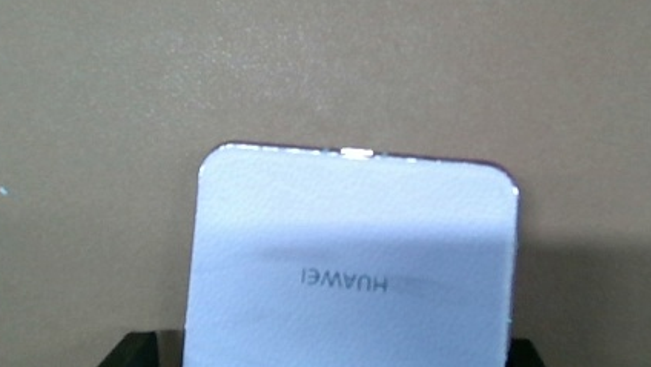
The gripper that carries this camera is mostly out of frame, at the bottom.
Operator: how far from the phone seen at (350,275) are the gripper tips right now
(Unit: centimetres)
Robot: 4.5 centimetres
